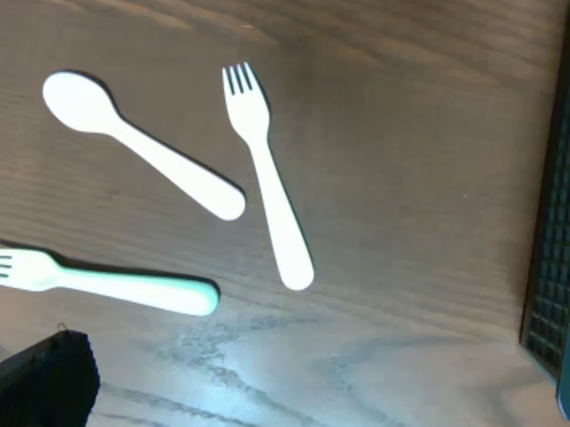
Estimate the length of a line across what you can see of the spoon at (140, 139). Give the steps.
Physical size ≈ 15.7 cm
Endpoints: (44, 82), (243, 201)
Size in pixels = √((243 − 44)² + (201 − 82)²) = 232 px
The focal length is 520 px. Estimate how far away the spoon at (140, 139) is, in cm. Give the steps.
Distance = focal length × physical size ÷ size in pixels = 520 × 15.7 ÷ 232 = 35.2 cm
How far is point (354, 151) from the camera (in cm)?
36.5
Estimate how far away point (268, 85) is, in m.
0.36
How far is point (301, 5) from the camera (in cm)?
36.8
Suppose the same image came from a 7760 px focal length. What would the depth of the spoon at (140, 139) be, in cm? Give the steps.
Distance = focal length × physical size ÷ size in pixels = 7760 × 15.7 ÷ 232 = 525.1 cm
